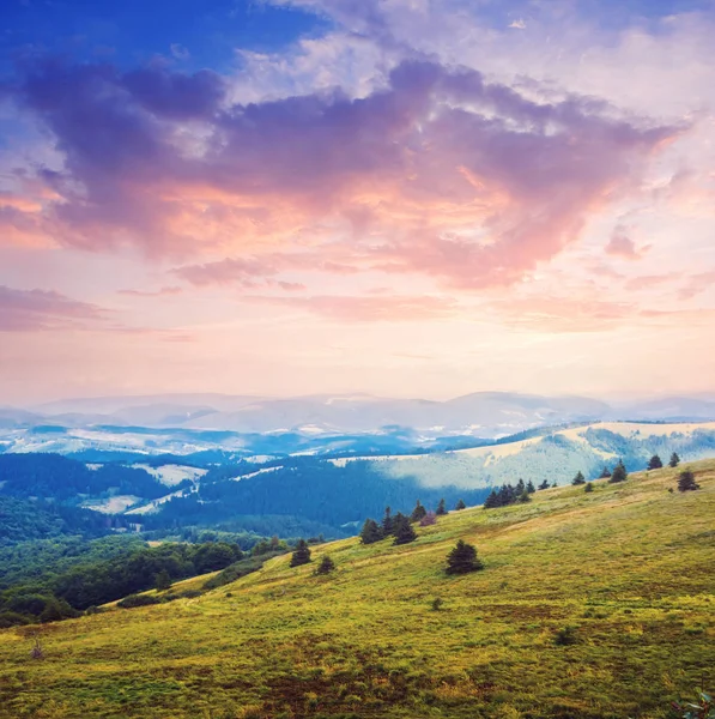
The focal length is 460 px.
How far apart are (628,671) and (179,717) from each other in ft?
82.6

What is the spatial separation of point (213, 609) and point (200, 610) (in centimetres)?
219

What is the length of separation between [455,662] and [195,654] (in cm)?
2243

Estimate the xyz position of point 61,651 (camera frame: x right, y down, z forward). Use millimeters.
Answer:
(-29189, 28776, 45656)

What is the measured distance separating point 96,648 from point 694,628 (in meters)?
50.1

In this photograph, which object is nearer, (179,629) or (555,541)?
(179,629)

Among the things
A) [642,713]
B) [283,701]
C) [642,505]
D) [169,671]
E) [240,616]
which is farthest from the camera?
[642,505]

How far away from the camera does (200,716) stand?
26234 millimetres

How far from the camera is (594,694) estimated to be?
23.5 metres

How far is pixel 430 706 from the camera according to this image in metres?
24.8

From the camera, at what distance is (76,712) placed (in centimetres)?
2831

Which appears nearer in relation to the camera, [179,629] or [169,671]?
[169,671]

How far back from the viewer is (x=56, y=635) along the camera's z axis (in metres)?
55.9

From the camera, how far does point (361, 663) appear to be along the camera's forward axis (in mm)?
32281

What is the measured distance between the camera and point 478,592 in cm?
4628

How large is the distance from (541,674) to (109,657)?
3662cm

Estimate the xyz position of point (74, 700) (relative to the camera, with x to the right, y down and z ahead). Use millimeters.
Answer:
(-18583, 22403, 30422)

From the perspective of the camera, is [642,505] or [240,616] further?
[642,505]

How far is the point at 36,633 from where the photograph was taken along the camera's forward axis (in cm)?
5834

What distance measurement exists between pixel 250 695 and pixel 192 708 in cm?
344

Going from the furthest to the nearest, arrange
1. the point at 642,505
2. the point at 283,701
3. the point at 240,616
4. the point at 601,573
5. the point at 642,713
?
the point at 642,505, the point at 240,616, the point at 601,573, the point at 283,701, the point at 642,713

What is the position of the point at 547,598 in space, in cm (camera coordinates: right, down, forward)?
(1651, 2072, 4012)

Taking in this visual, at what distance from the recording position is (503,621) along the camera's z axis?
36.5 meters
